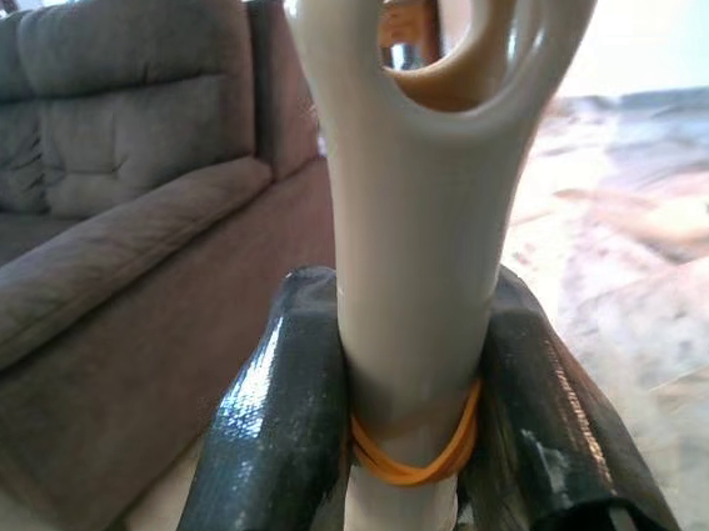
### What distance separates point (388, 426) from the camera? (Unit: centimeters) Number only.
7.0

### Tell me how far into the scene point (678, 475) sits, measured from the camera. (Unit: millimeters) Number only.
866

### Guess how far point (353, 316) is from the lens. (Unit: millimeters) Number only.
64

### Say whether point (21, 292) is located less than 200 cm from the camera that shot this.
yes

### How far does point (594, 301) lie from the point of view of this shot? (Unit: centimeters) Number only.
131.4

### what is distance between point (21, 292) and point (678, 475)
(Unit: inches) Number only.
44.4

